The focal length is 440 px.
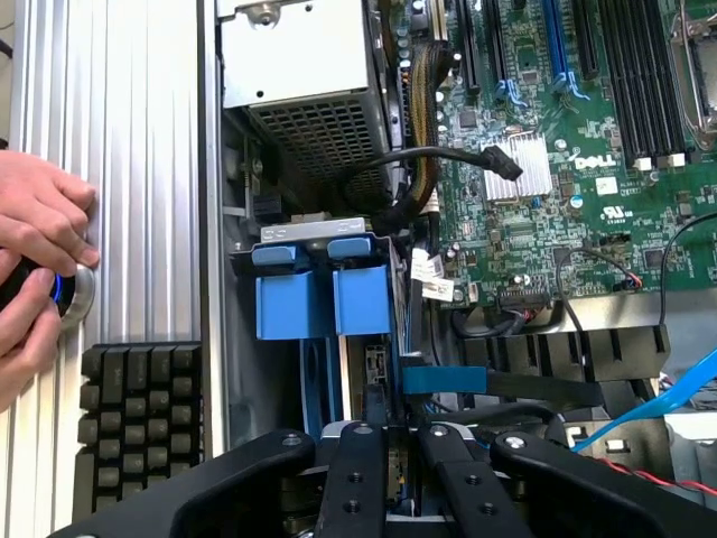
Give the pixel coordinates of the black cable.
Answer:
[449,156]

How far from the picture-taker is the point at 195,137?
1.226 ft

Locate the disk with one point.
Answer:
[374, 386]

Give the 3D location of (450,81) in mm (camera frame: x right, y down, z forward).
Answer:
(68, -141, 322)

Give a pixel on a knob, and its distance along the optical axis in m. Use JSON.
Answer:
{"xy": [73, 295], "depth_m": 0.346}

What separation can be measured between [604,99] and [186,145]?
32.6 centimetres

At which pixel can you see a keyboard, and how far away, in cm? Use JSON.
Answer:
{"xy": [140, 426], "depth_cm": 30.8}

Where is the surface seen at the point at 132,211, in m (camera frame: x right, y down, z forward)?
(-0.191, -0.053, 0.372)

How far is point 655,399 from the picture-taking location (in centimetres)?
16.7

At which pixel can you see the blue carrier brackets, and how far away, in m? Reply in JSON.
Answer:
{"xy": [325, 293], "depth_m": 0.195}

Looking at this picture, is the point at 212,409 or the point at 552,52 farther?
the point at 552,52

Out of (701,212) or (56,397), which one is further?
(56,397)

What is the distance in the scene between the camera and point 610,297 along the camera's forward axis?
0.980 ft

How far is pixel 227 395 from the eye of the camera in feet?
0.553

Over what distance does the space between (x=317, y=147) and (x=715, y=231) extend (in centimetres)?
26.1

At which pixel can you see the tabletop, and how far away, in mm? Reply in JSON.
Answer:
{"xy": [136, 168], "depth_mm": 377}

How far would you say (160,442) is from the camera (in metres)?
0.306

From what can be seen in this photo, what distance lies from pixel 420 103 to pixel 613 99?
6.30 inches

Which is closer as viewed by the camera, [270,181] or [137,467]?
[270,181]

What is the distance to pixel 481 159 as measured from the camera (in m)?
0.240

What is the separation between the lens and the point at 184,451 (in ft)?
0.977

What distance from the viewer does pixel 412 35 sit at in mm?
328
